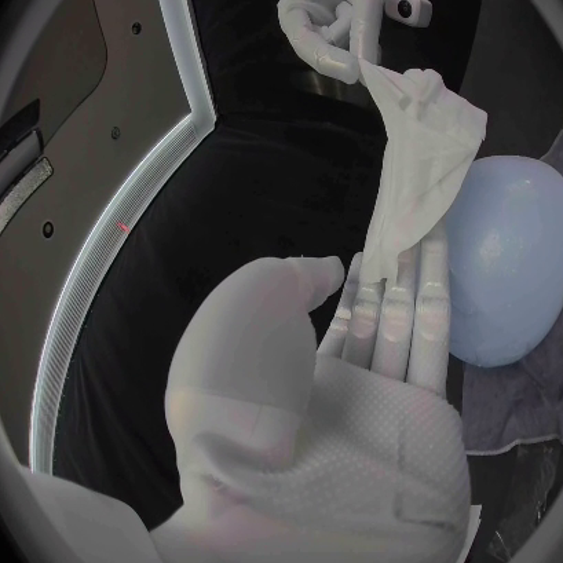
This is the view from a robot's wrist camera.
- What's the depth to point (365, 158)? [centimeters]
- 96.4 centimeters
- What's the distance to point (377, 167) from the camera position? [centimeters]
- 92.6 centimeters
- Can you estimate how far point (186, 292) is from point (153, 427)? [centimeters]
- 55.1 centimeters
